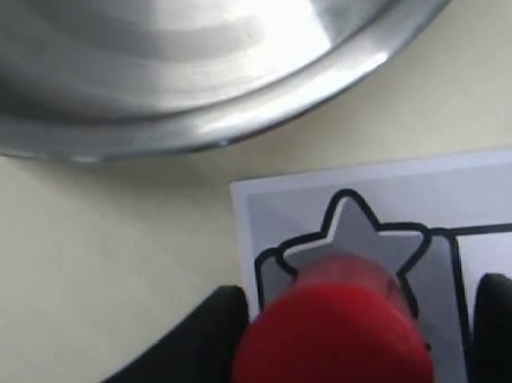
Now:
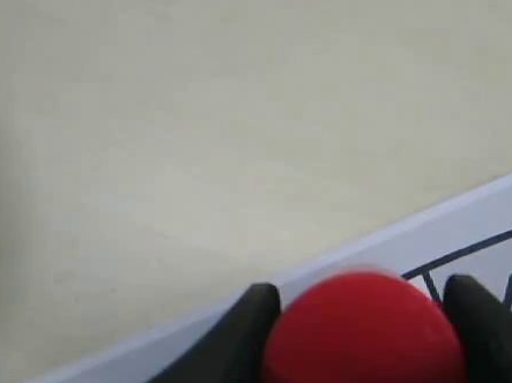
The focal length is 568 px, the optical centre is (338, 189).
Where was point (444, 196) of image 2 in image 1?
out of view
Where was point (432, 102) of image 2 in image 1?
out of view
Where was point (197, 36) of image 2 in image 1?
out of view
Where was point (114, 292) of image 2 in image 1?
out of view
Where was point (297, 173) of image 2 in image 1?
out of view
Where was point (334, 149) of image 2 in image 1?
out of view
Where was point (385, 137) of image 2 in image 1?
out of view
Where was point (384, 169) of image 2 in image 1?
out of view
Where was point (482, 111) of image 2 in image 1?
out of view
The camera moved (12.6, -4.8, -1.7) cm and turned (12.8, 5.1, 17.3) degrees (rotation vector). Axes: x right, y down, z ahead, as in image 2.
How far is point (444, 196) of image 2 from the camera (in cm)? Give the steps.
In image 1: out of view, so can't triangulate
Depth by eye ≈ 18.4 cm
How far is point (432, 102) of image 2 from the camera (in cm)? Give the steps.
In image 1: out of view, so can't triangulate
Depth by eye ≈ 19.2 cm
